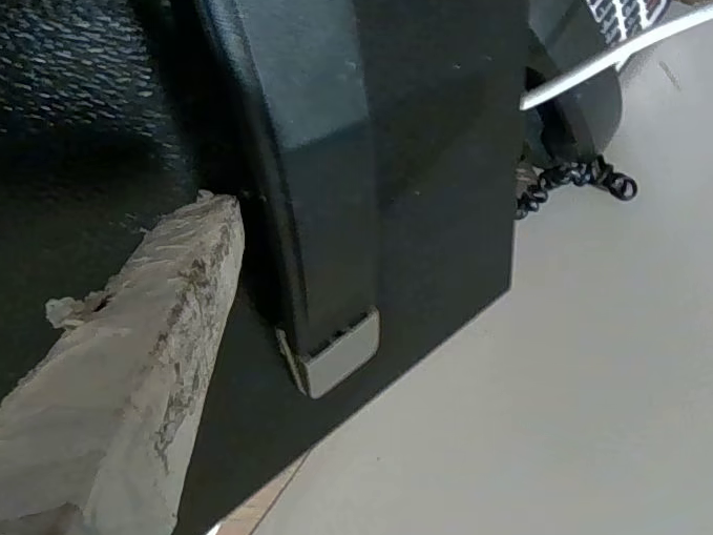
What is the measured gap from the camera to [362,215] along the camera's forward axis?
0.16m

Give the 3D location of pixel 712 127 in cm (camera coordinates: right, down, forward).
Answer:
(24.4, -9.6, 43.6)

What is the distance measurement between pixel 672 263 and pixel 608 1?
17.2 cm

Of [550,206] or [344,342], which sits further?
[550,206]

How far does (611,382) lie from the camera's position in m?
0.43

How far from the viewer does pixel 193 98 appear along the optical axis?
5.37 inches

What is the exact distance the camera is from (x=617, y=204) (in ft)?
1.50

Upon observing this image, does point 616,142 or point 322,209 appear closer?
point 322,209

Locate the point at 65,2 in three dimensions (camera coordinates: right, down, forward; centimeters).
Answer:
(-4.6, -4.2, 11.4)

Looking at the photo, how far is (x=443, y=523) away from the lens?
0.46 meters

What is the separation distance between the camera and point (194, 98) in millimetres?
136

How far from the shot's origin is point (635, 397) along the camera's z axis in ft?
1.36

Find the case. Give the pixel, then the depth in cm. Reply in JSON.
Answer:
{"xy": [34, 95], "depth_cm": 11.9}

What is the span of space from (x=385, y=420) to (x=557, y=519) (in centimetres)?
14.4

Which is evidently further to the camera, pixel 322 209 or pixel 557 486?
pixel 557 486

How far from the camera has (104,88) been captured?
126 millimetres

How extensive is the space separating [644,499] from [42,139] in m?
0.39

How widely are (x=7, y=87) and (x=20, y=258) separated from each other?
1.31 inches
